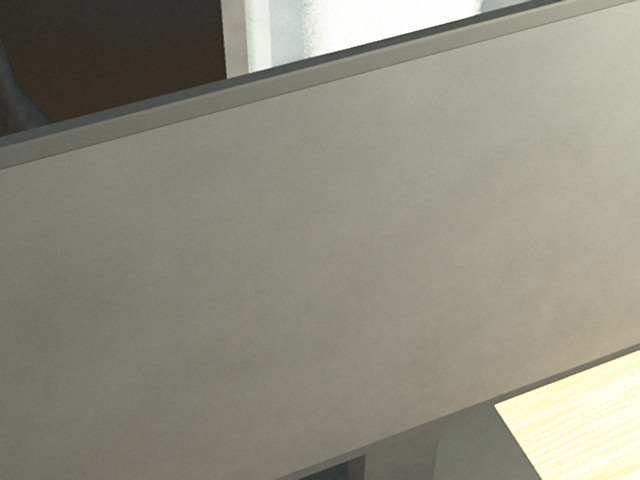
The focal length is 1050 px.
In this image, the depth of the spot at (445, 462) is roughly seven hundred seventy-five millimetres.
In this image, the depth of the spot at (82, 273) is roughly four hundred forty-eight millimetres.
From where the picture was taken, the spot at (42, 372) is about four hundred eighty-one millimetres away.
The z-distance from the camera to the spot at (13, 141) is three hundred ninety-one millimetres.
